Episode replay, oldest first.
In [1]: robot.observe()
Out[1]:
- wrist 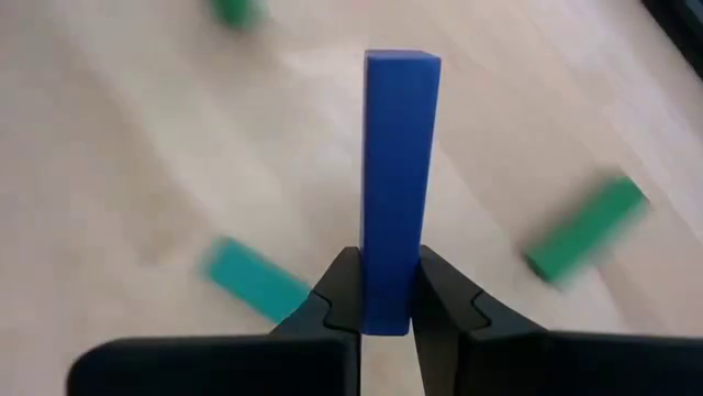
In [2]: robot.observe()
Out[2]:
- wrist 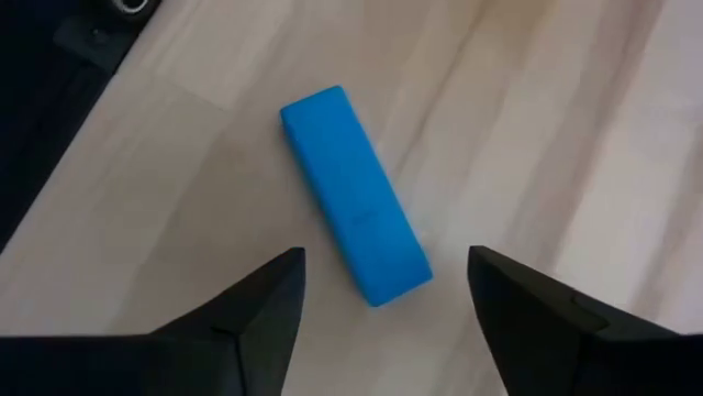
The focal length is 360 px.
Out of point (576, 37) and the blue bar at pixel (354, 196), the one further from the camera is point (576, 37).
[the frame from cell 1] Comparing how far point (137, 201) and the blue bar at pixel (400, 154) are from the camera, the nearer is the blue bar at pixel (400, 154).
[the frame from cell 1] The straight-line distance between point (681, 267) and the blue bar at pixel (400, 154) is 24cm.
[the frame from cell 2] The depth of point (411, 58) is 15cm.
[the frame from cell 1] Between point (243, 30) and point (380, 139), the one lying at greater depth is point (243, 30).
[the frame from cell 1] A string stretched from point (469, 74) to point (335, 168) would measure 10cm.
